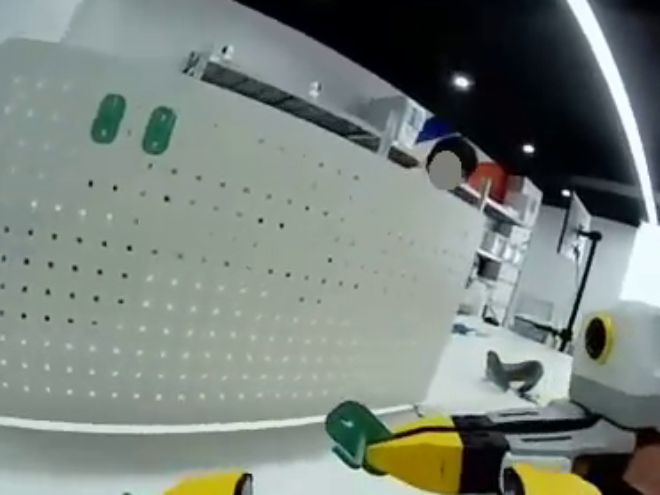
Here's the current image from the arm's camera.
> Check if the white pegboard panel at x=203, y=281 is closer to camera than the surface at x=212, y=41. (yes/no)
Yes
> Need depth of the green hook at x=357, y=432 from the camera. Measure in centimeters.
16.8cm, roughly.
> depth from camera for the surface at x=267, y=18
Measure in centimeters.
The surface at x=267, y=18 sits about 265.2cm away.
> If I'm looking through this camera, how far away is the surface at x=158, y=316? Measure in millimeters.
The surface at x=158, y=316 sits about 347mm away.
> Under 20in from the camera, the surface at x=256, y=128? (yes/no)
Yes
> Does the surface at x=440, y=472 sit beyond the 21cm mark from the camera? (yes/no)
No
